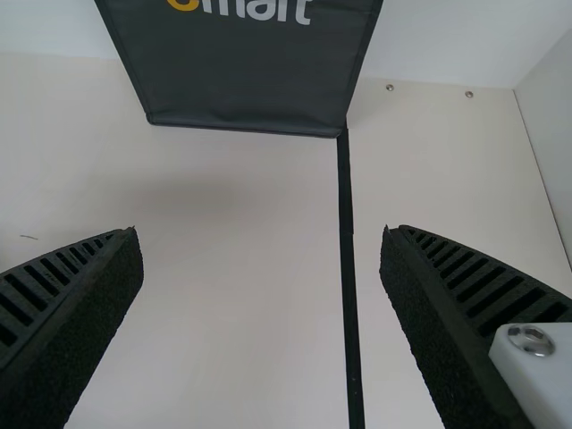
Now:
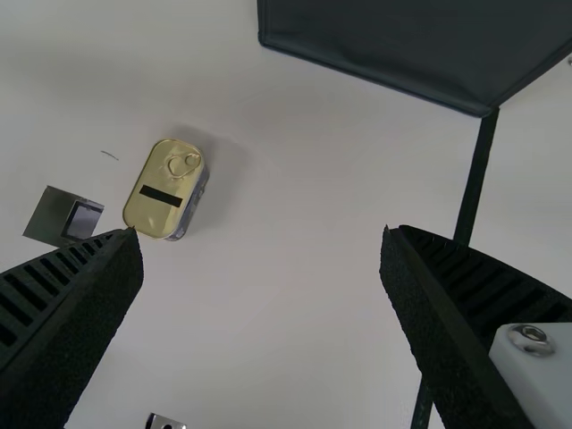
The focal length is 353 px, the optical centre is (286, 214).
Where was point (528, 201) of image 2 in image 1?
[389, 188]
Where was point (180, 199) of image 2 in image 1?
hidden
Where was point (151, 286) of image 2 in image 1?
hidden
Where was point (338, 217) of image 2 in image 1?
[240, 238]
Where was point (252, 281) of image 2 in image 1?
[176, 311]
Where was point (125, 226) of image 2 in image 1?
hidden
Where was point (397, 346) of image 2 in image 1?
[316, 331]
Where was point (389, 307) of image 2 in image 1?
[301, 300]
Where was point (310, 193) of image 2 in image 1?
[213, 225]
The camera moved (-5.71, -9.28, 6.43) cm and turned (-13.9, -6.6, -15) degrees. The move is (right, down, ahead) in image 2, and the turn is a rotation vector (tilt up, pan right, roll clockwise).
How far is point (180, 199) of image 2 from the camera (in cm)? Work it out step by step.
Same point in image 1: hidden, so can't triangulate
Depth by eye ~ 34.4 cm
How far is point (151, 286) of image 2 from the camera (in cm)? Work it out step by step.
Same point in image 1: hidden, so can't triangulate
Depth by eye ~ 37.5 cm
